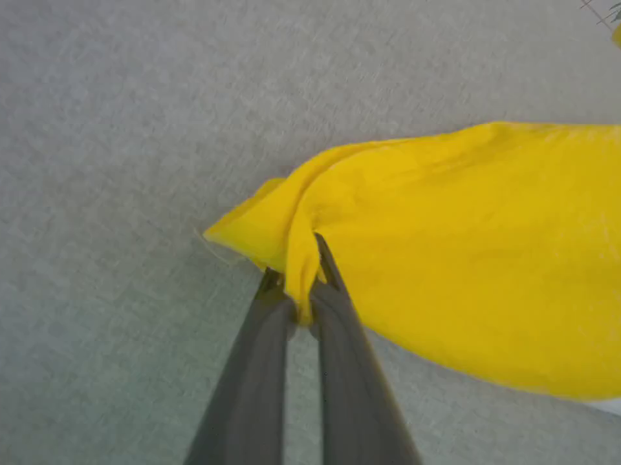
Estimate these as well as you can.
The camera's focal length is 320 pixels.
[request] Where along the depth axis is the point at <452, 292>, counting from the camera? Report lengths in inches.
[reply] 5.8 inches.
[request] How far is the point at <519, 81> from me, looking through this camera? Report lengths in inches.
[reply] The camera is 7.3 inches from the point at <519, 81>.
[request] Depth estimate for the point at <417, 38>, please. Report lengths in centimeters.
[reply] 16.5 centimeters.
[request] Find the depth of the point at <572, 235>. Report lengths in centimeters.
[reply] I'd estimate 17.1 centimeters.
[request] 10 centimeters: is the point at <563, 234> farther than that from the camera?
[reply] Yes
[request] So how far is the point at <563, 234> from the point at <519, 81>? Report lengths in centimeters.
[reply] Close to 9.2 centimeters.
